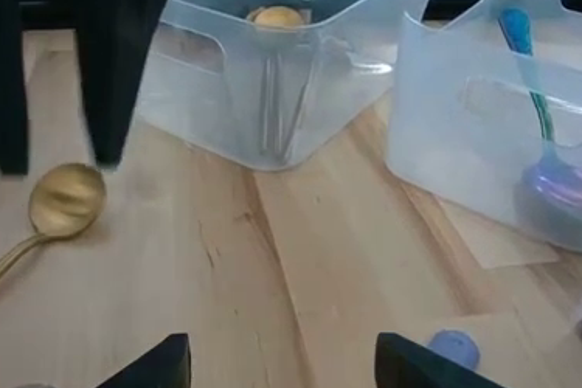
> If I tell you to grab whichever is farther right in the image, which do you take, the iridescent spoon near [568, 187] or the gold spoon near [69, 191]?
The iridescent spoon
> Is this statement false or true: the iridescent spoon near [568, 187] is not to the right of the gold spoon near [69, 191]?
False
